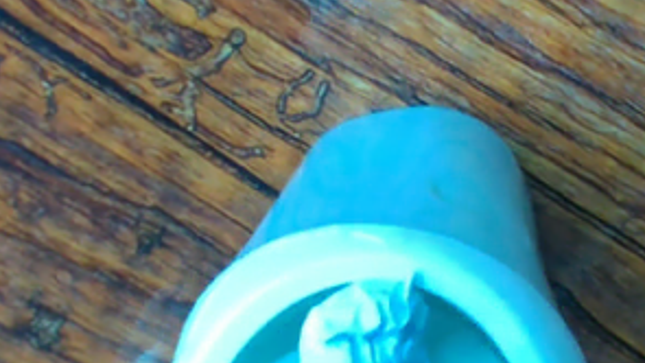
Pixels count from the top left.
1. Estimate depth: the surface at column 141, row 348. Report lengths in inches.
19.0
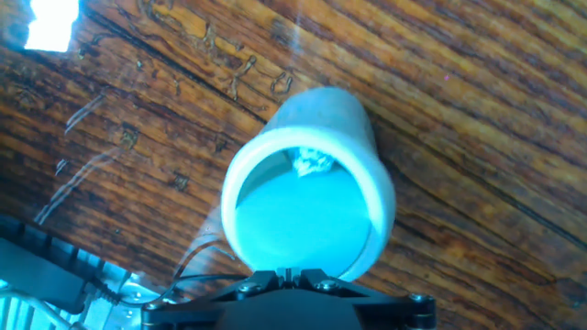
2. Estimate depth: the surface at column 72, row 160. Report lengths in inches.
19.7
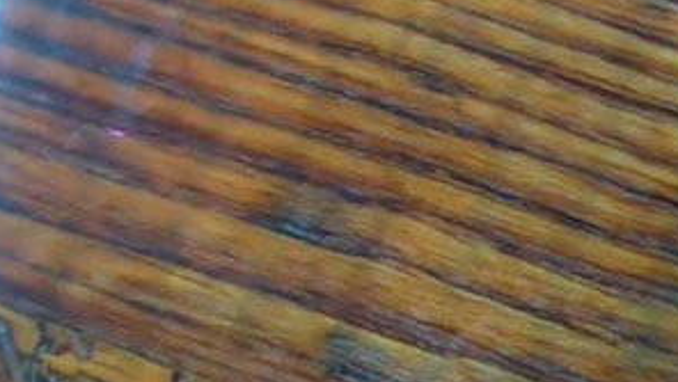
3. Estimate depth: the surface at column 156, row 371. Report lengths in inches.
17.4
